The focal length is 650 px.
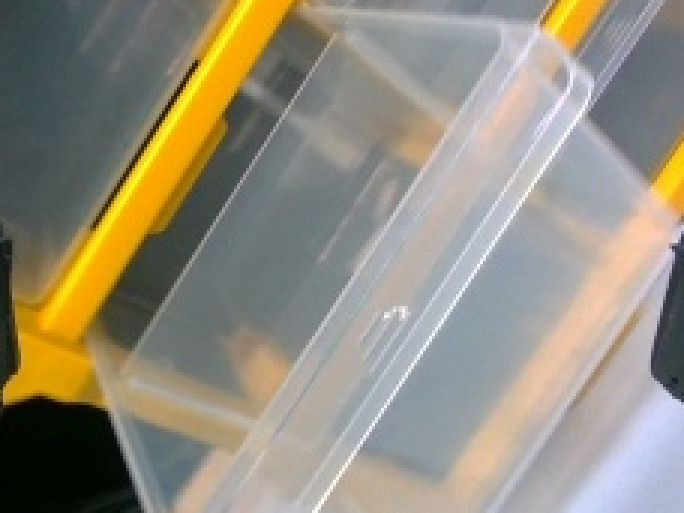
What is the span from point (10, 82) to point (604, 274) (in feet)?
0.530

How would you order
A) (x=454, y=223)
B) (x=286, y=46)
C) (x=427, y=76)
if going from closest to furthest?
(x=454, y=223)
(x=427, y=76)
(x=286, y=46)

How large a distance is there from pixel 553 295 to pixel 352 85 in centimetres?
7.7

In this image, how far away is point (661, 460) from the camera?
26.4 centimetres

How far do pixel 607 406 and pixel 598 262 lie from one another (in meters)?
0.141

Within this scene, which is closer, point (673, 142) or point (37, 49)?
point (37, 49)

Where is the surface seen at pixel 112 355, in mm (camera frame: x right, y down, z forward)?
(-68, 30, 190)

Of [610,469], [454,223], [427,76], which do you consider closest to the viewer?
[454,223]

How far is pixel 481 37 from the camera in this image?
12.3cm

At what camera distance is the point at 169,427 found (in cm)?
16.7

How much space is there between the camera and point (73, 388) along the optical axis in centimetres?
18.8

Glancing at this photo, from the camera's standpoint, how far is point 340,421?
4.53 inches

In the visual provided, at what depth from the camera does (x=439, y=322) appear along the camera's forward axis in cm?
11.5

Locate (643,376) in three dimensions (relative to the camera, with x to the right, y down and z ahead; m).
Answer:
(0.122, 0.049, 0.282)

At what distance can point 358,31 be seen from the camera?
0.543ft

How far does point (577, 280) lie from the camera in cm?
17.0

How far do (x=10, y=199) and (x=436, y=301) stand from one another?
0.418ft

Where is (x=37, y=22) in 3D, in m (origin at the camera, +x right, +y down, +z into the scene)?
(-0.081, -0.062, 0.163)

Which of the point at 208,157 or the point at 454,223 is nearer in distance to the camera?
the point at 454,223

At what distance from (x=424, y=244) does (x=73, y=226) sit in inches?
4.60

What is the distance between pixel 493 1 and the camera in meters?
0.221

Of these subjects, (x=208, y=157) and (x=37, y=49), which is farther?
(x=208, y=157)

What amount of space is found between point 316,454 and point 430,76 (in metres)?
0.093
